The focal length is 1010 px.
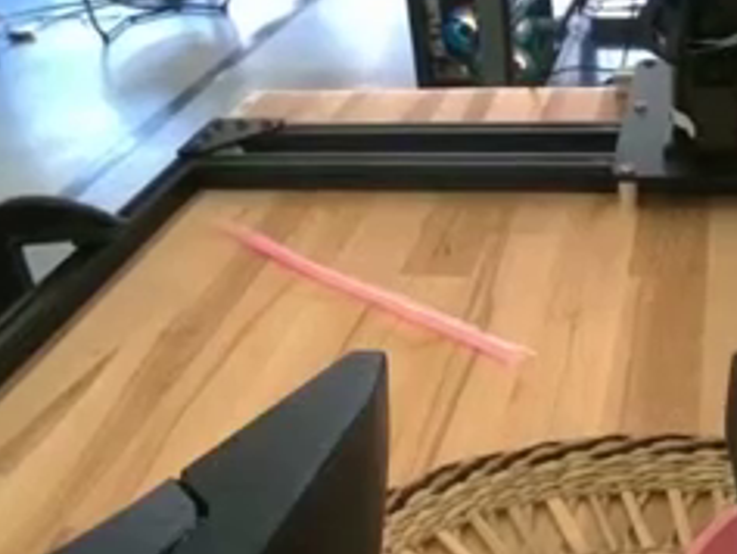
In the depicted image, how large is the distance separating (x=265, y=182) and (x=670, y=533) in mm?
438

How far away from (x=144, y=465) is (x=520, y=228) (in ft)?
0.902

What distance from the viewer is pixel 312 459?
0.261 feet

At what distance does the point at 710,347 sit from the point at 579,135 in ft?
0.829

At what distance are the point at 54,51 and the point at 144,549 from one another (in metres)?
4.556

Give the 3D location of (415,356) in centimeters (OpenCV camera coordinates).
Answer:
(2.6, 4.1, 53.0)

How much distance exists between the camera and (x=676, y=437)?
429 millimetres

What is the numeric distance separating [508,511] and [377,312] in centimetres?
18.8

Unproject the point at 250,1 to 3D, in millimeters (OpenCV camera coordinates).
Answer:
(-527, -1261, 4623)

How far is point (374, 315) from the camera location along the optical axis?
0.571m

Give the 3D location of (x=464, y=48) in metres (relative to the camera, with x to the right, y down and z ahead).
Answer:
(0.263, -0.614, 2.665)

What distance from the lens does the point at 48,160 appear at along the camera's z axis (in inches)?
128.33

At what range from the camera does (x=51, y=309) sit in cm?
61.2

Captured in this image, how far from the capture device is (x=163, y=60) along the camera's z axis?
4031 mm

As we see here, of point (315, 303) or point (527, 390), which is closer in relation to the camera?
point (527, 390)

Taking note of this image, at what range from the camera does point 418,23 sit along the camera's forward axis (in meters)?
2.677

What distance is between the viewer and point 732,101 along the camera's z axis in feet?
1.990

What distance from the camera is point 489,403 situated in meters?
0.485

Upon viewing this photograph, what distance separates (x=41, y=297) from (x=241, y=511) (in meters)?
0.575

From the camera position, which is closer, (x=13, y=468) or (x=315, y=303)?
(x=13, y=468)
